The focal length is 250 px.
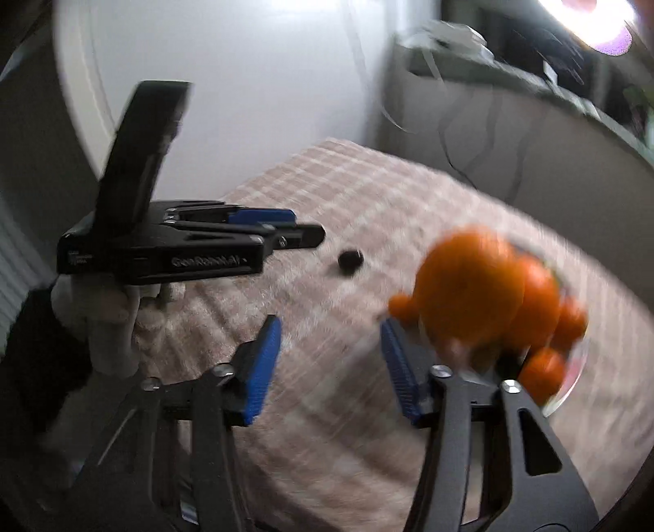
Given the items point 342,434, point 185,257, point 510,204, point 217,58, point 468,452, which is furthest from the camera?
point 510,204

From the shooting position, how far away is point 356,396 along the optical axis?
161mm

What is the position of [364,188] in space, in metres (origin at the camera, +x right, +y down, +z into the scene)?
(0.048, -0.094, 0.330)

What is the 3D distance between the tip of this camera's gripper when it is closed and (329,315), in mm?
81

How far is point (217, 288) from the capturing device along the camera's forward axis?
231mm

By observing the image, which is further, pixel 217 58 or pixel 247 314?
pixel 217 58

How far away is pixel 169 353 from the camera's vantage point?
0.19m

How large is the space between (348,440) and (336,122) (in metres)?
0.54

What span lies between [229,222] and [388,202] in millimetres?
200

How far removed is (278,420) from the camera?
150mm

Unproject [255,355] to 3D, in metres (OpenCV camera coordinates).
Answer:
(-0.028, 0.036, 0.088)

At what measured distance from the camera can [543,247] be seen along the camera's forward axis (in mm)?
244

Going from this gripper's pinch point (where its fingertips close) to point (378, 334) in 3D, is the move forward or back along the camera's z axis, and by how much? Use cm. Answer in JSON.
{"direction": "forward", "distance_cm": 6.5}

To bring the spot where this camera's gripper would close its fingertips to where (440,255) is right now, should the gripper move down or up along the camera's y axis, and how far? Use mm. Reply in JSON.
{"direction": "up", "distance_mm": 39}

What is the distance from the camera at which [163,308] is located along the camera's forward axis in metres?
0.14

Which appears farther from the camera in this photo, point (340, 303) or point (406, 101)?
point (406, 101)

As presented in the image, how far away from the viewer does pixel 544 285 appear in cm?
13.2

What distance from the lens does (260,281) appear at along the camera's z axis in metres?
0.24

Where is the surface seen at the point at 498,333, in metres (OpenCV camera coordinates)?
(0.101, 0.044, 0.120)

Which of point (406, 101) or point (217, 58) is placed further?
point (406, 101)

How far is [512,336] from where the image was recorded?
0.455 ft

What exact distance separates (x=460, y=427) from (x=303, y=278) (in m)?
0.20

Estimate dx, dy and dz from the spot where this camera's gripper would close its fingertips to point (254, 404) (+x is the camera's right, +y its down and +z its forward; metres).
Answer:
(-0.025, 0.011, -0.059)

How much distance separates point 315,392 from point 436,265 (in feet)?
0.40

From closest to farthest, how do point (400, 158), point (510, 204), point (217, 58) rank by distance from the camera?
point (217, 58)
point (510, 204)
point (400, 158)

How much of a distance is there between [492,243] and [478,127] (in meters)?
0.49

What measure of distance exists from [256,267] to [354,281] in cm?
12.3
